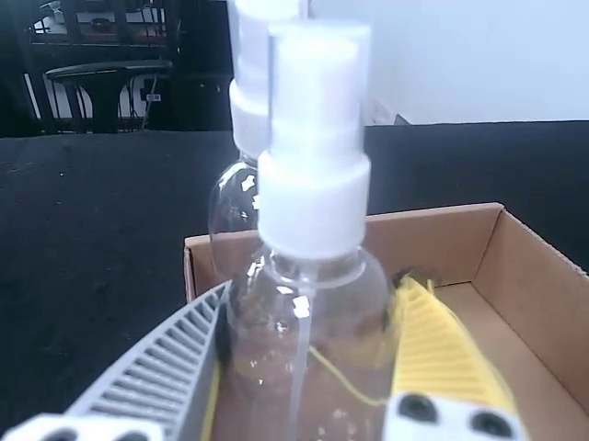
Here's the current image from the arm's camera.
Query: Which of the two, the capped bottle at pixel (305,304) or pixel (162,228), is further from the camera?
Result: pixel (162,228)
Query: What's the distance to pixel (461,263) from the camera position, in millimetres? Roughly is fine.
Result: 216 millimetres
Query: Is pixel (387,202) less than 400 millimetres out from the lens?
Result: yep
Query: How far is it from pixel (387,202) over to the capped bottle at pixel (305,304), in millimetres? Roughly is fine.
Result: 238 millimetres
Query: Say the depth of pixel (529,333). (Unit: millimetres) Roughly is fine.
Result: 200 millimetres
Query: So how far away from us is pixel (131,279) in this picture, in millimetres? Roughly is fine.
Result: 233 millimetres
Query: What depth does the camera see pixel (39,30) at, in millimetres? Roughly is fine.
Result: 1074 millimetres
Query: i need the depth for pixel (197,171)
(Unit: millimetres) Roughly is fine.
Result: 335 millimetres
